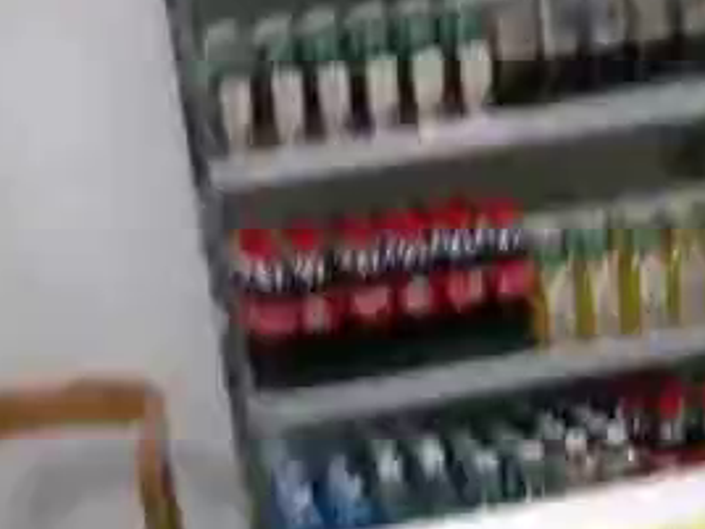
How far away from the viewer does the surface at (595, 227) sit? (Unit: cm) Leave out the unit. 134.2
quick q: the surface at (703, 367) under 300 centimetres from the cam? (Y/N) Y
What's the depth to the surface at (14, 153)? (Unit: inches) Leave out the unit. 69.5
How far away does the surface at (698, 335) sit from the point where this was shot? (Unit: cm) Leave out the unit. 134.7
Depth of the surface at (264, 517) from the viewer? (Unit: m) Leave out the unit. 1.311
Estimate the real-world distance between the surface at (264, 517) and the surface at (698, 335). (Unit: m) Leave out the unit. 0.712
